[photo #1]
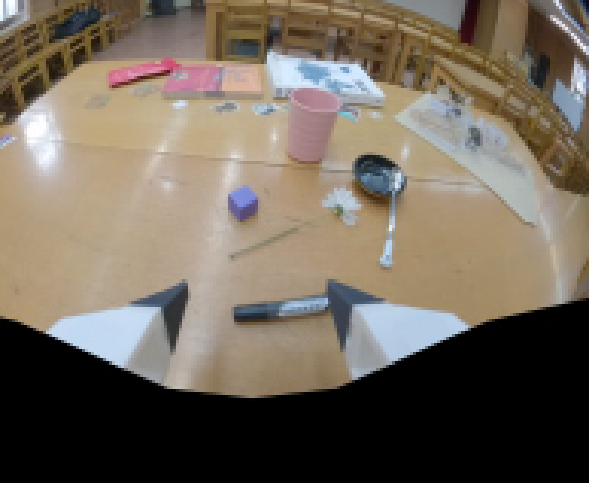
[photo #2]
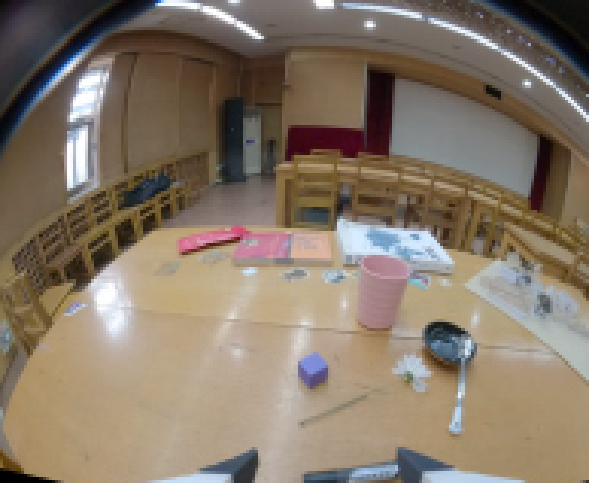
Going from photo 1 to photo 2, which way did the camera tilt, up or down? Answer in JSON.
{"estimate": "up"}
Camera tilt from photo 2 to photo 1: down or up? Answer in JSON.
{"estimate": "down"}
